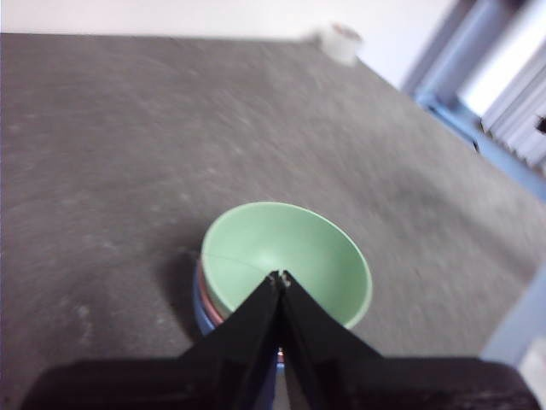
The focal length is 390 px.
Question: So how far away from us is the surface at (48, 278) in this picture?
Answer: 37.6 centimetres

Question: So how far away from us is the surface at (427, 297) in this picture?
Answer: 53.4 centimetres

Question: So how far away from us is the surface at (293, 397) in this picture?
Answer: 9.9 centimetres

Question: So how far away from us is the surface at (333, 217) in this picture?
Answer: 58.3 centimetres

